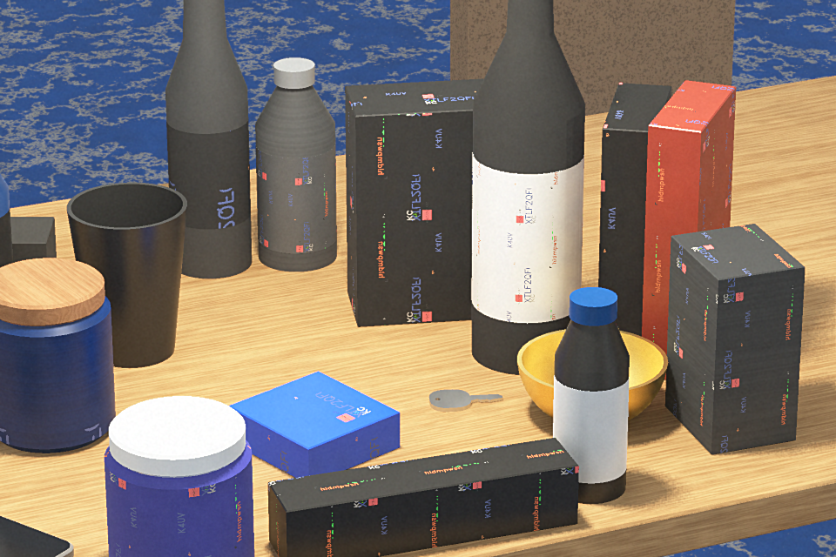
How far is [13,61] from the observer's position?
211.65 inches

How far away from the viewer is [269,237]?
7.584ft

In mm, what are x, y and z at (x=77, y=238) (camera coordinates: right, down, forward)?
(-232, -28, 2132)

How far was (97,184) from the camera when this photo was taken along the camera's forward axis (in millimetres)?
4873

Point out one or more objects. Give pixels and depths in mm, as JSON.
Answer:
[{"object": "bottle", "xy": [296, 173], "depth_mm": 2282}]

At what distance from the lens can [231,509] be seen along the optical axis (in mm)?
1862

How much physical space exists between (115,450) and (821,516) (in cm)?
47.4

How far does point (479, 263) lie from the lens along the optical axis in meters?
2.142

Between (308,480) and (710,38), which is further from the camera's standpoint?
(710,38)

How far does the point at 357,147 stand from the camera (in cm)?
217.0

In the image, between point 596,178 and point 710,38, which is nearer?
point 596,178

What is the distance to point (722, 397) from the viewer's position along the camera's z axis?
2031mm

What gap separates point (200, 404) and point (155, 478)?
0.236ft

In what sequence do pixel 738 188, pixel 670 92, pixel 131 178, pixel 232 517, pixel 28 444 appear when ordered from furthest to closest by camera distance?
1. pixel 131 178
2. pixel 738 188
3. pixel 670 92
4. pixel 28 444
5. pixel 232 517

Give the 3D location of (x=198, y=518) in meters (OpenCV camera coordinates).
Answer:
(-0.130, 0.142, 1.851)

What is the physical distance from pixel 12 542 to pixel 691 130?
0.524m

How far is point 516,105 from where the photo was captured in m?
2.080

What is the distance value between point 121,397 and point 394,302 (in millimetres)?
218
